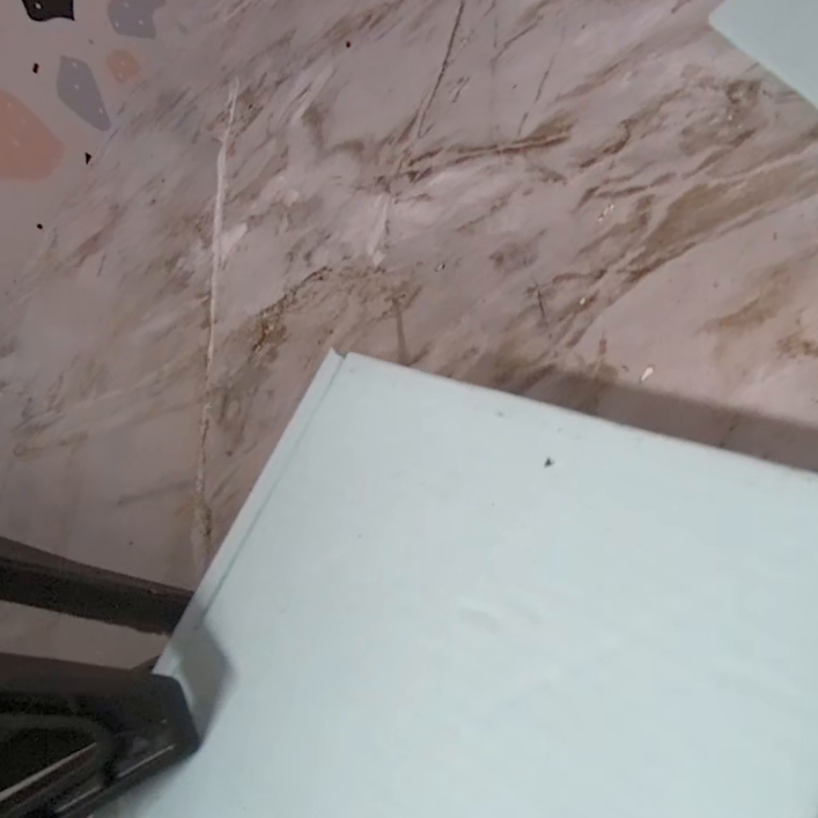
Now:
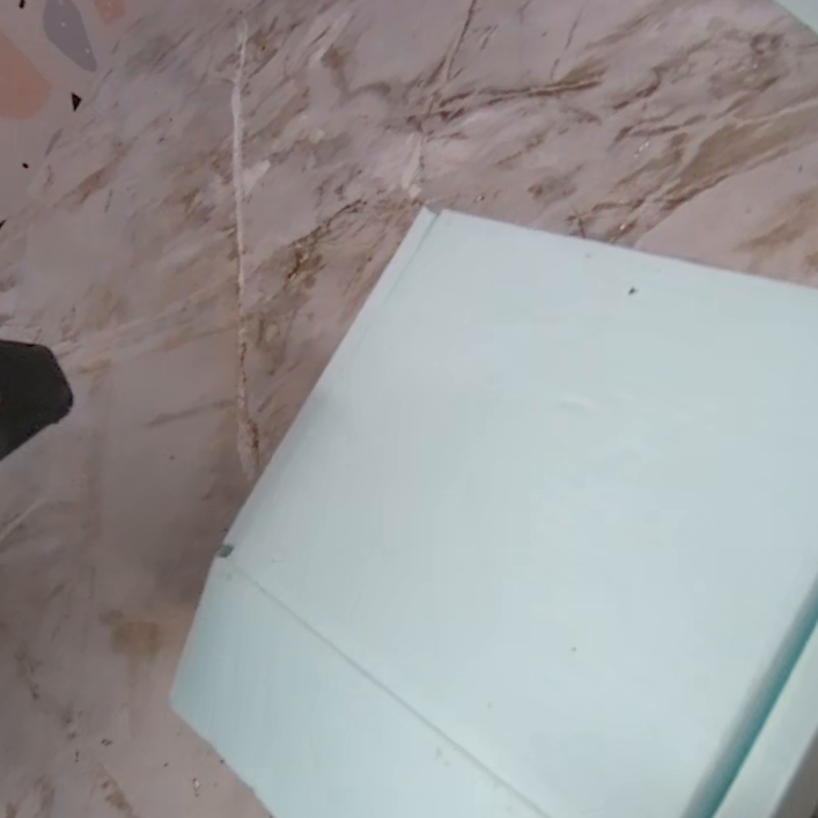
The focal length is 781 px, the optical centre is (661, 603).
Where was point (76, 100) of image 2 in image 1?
[88, 159]
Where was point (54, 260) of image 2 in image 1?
[49, 326]
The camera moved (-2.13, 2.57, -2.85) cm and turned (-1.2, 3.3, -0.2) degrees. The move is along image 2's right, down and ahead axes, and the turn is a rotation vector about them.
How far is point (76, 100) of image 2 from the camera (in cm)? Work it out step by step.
In image 1: (88, 159)
Lens distortion: small, but non-square pixels can throw off triangulation
Estimated depth: about 54.3 cm
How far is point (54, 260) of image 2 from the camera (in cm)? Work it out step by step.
In image 1: (49, 326)
Lens distortion: small, but non-square pixels can throw off triangulation
Estimated depth: about 42.4 cm
